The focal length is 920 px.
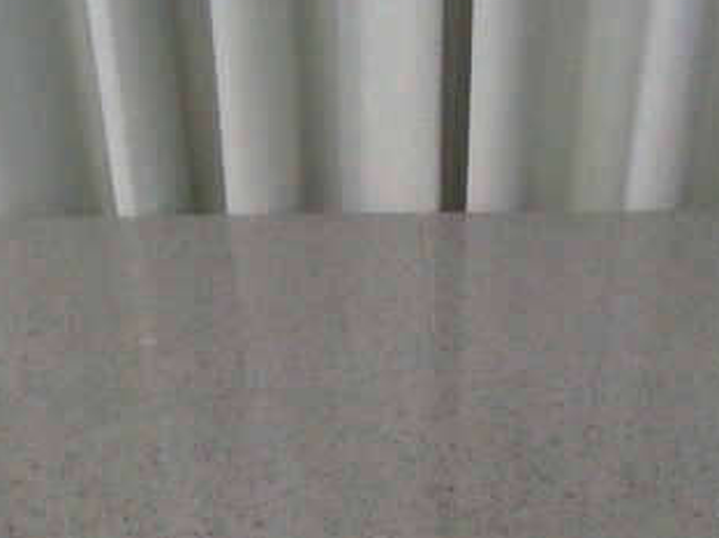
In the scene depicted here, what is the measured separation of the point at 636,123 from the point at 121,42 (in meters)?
0.360

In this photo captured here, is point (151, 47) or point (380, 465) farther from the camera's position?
point (151, 47)

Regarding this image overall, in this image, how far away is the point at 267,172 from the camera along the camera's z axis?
682 millimetres

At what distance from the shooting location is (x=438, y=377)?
1.487 ft

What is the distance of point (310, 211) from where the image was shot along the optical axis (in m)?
0.713

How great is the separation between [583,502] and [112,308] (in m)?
0.297

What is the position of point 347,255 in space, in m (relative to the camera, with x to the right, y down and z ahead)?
(-0.007, -0.008, 0.593)

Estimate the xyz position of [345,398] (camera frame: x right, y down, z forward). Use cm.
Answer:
(-0.7, 6.2, 43.6)

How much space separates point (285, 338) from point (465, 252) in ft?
0.510

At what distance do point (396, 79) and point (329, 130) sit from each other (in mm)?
67

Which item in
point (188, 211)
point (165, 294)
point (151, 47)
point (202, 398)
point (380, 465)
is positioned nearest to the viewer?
point (380, 465)

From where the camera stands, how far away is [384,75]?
0.653 m

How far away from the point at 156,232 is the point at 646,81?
1.145 ft

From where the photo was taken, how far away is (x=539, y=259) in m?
0.585

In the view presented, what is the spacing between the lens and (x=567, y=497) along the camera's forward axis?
0.364 metres

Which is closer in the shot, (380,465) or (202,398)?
(380,465)

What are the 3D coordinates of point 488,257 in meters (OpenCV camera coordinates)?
(0.082, -0.007, 0.590)

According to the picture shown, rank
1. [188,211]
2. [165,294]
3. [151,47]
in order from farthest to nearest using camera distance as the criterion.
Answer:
[188,211] > [151,47] > [165,294]

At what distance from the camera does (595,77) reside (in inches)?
26.01

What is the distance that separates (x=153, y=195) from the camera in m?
0.697

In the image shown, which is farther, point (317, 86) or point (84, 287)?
point (317, 86)

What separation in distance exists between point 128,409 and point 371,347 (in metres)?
0.129

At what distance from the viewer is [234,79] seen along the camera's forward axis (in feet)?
2.153
